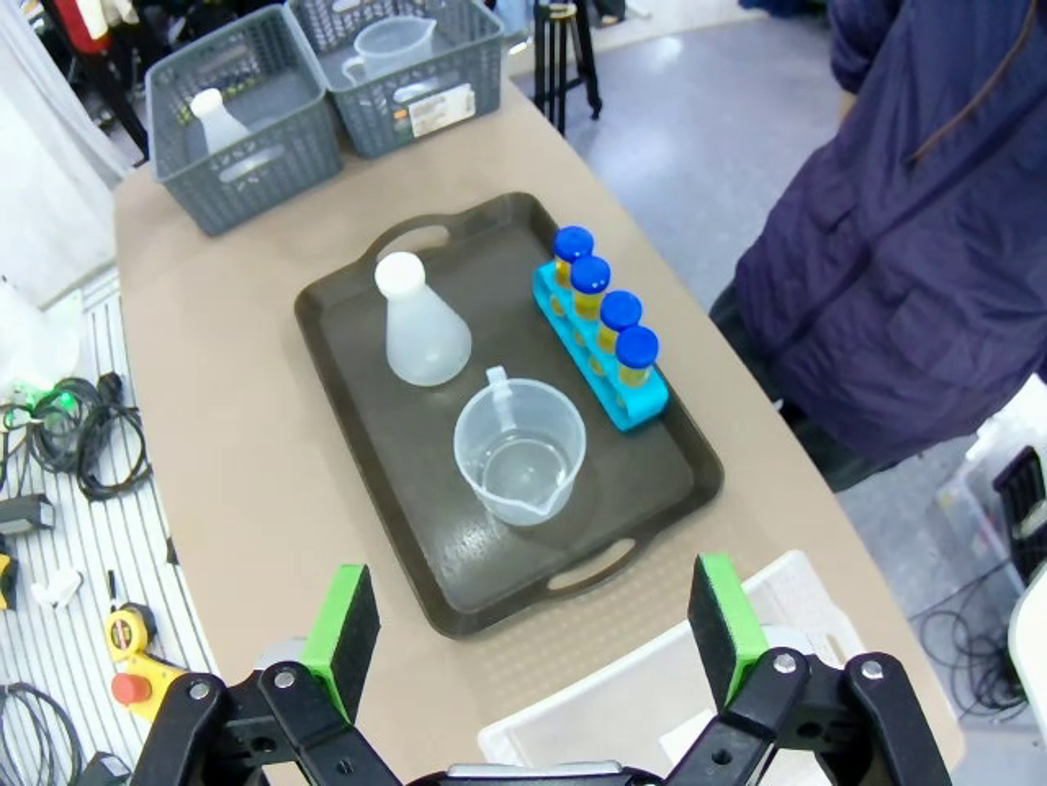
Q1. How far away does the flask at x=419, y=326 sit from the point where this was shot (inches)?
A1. 19.5 inches

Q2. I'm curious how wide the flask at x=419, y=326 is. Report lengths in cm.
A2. 6.4 centimeters

